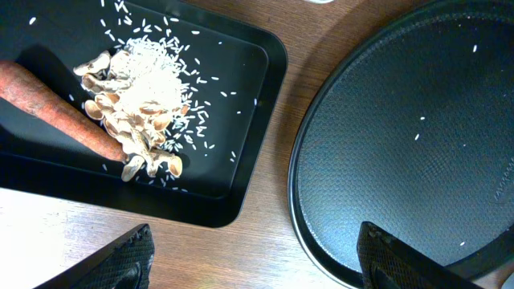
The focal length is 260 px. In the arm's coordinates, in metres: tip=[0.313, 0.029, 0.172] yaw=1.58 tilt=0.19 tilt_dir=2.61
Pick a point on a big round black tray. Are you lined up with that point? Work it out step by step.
Big round black tray: at (418, 144)
Spot straight below the gripper: (239, 127)
Error right in the picture ≈ 0.203 m
Error up in the picture ≈ -0.023 m
Picture right, in the arm's axes = (cos(yaw), sin(yaw)) = (cos(1.58), sin(1.58)) = (-0.009, 1.000)
Picture up, in the arm's axes = (-sin(yaw), cos(yaw)) = (-1.000, -0.009)
Move = error right · picture right + error up · picture up = 0.203 · (-0.009, 1.000) + (-0.023) · (-1.000, -0.009) = (0.021, 0.203) m
Goal = tip + move = (0.313, 0.029) + (0.021, 0.203) = (0.334, 0.232) m
Length of the move = √(0.021² + 0.203²) = 0.204 m
Lined up (within 0.02 m)? 0.204 ≥ 0.02, so no
